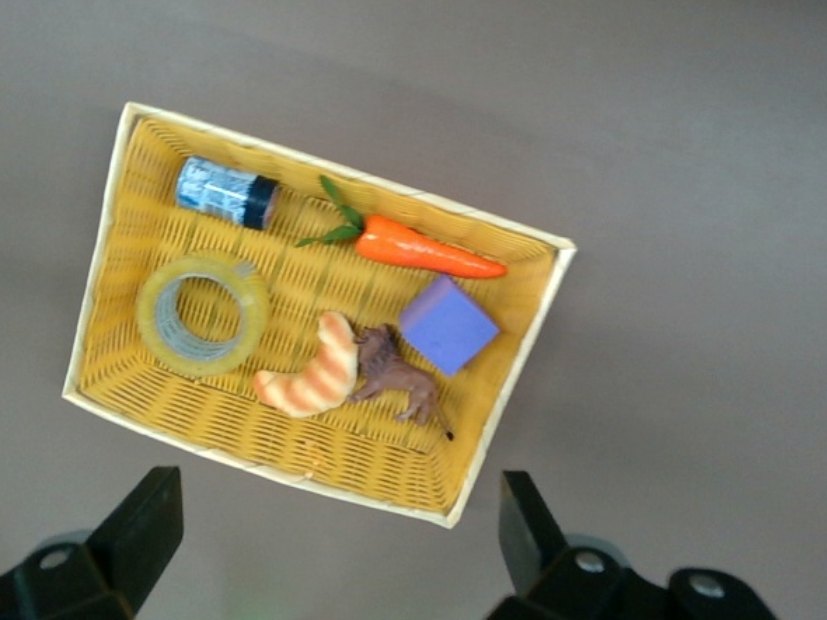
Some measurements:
> How far across, left or right, is the tape at x=189, y=354 from the jaws?
Maybe 16.5 centimeters to the left.
> Fingertips to the yellow basket at x=355, y=455, what's the distance?
Something like 39.7 centimeters.
> How much further along its pointing direction must the tool tip go to reach the level of the tape at x=189, y=354?
Approx. 34.0 centimeters.
